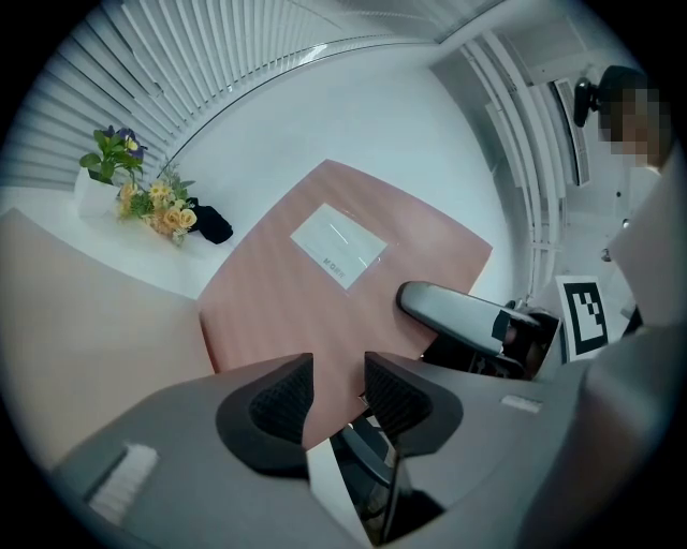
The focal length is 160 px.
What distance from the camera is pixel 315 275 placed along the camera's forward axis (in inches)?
5.82

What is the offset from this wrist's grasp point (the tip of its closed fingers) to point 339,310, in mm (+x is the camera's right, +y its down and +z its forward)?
(-12, -22, 22)

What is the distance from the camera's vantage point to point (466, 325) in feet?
0.28

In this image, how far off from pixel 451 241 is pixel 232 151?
715mm

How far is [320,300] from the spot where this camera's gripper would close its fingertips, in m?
0.05

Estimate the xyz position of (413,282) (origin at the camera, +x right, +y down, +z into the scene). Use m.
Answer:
(0.049, 0.007, 0.110)

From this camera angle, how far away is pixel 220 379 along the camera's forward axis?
6.2 centimetres

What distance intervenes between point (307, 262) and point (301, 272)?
0.040 feet

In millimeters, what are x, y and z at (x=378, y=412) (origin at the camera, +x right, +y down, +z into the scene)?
(24, 101, 94)

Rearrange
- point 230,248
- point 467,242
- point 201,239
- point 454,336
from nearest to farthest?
point 454,336
point 467,242
point 201,239
point 230,248

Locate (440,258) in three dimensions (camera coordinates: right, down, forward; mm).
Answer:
(81, -12, 125)

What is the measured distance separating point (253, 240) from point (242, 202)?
1.791 feet

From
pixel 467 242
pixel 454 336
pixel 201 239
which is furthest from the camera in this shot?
pixel 201 239

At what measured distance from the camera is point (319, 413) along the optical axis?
109mm

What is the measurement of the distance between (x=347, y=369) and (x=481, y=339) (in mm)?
97

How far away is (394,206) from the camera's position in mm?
152

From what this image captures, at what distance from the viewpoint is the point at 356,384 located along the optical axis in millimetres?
111

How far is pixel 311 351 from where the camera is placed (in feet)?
0.42

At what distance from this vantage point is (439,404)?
48 millimetres

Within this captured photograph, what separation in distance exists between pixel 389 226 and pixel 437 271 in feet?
0.20

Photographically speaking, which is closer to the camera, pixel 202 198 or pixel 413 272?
pixel 413 272

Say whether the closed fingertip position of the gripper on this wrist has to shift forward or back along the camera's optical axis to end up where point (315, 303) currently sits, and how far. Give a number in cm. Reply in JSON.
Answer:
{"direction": "forward", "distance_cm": 2.9}

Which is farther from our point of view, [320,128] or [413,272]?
[320,128]

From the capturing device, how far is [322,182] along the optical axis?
190 millimetres

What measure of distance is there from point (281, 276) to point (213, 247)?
0.47 m

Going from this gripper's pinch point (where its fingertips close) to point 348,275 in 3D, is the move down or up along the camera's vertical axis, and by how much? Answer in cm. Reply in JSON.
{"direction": "up", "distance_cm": 5.1}

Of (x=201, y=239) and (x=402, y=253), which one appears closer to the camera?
(x=402, y=253)
